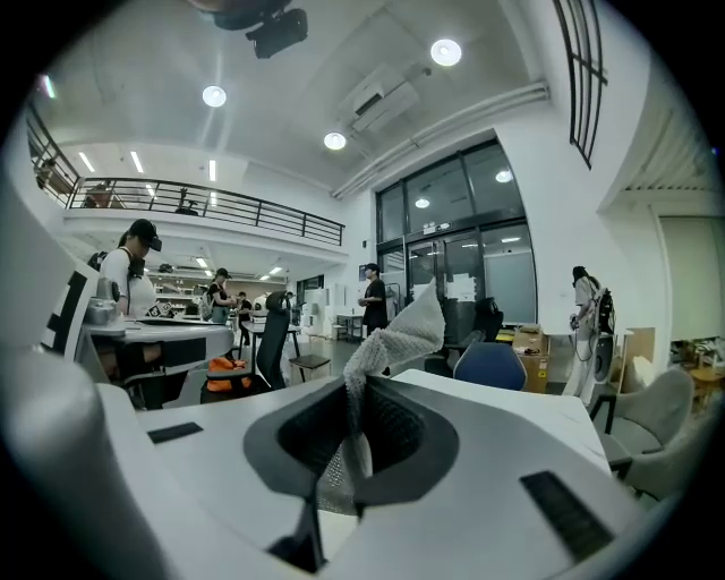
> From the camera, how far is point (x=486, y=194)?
263.7 cm
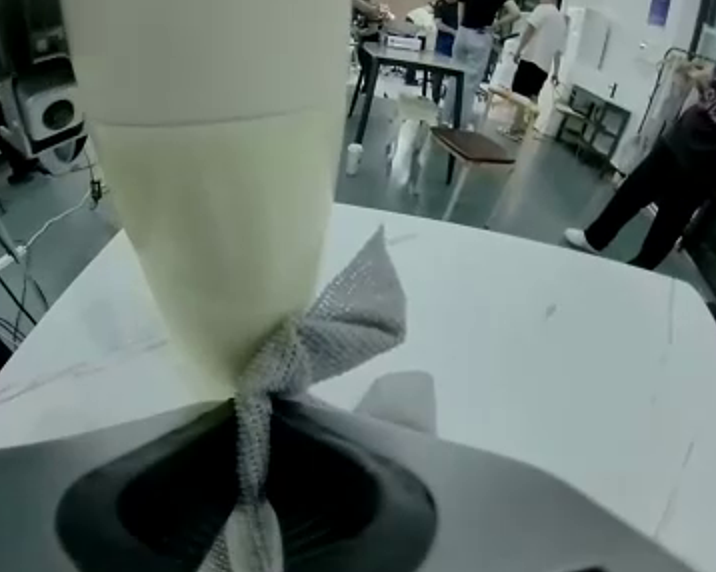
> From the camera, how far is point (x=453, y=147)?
145.1 cm
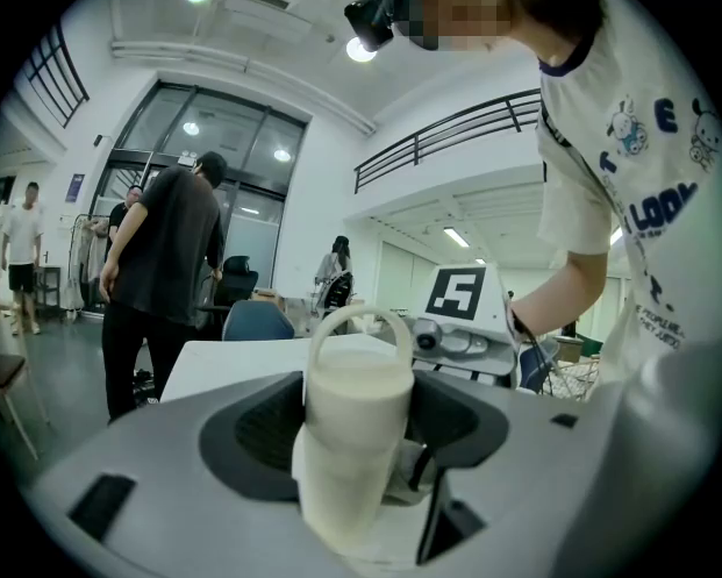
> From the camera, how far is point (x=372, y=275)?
423.9 cm
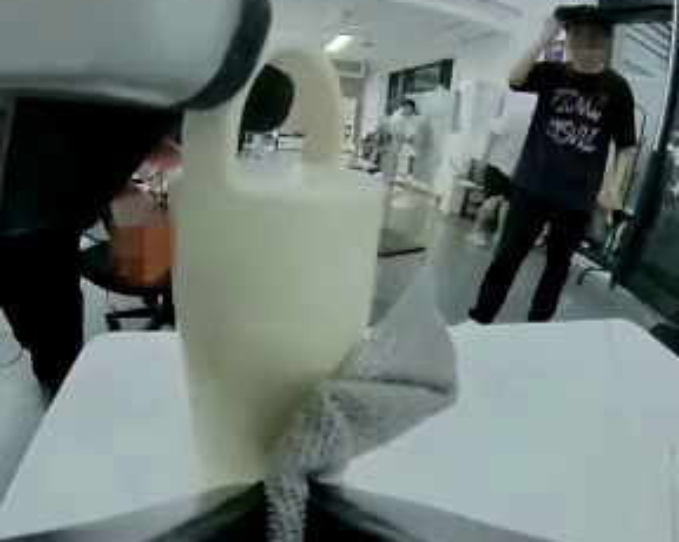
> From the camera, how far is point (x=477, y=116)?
414.6 cm
